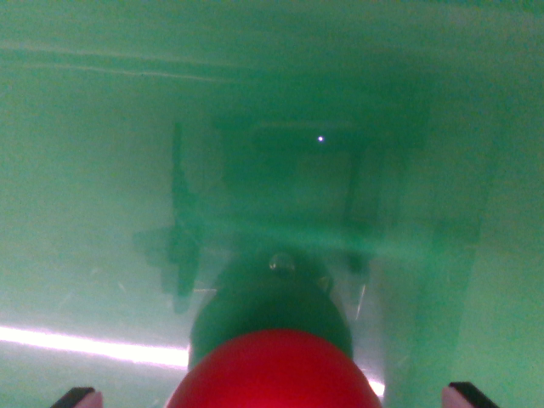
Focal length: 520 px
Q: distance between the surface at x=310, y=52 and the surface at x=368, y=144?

39 millimeters.

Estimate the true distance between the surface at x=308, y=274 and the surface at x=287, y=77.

74 millimeters.

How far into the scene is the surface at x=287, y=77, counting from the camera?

186 millimeters.

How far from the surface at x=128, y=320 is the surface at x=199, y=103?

86 millimeters.

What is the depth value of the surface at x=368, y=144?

191 millimeters.

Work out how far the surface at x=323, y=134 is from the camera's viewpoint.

190 millimeters.

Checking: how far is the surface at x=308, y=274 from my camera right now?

198 millimeters.

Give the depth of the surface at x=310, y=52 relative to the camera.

185 millimeters.

